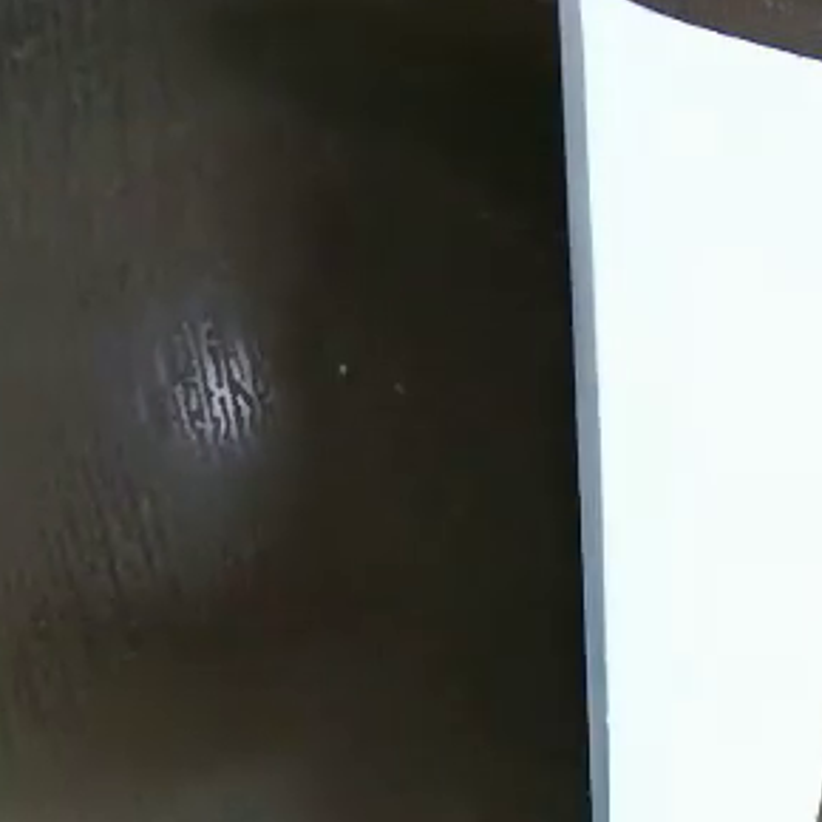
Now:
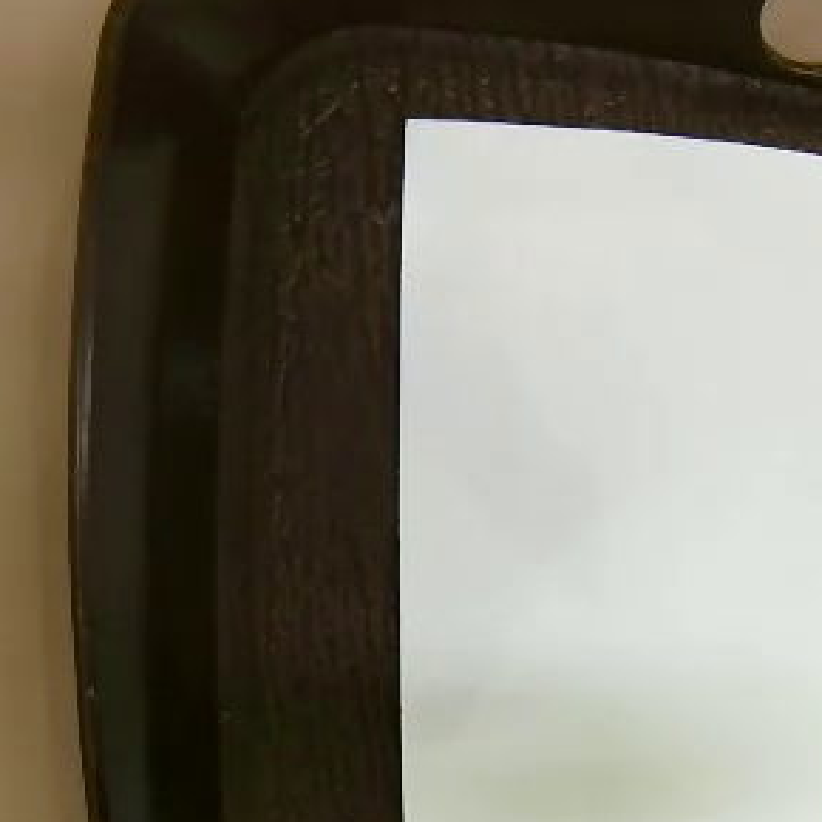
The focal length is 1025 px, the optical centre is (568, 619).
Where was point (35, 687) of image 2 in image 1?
out of view
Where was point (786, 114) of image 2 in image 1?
out of view
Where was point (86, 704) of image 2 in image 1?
out of view
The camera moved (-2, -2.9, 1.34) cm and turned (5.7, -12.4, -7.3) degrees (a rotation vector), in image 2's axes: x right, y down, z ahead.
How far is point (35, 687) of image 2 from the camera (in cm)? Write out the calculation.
Same point in image 1: out of view, so can't triangulate
Depth ≈ 17.0 cm
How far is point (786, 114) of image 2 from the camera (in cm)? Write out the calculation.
Same point in image 1: out of view, so can't triangulate
Depth ≈ 16.2 cm
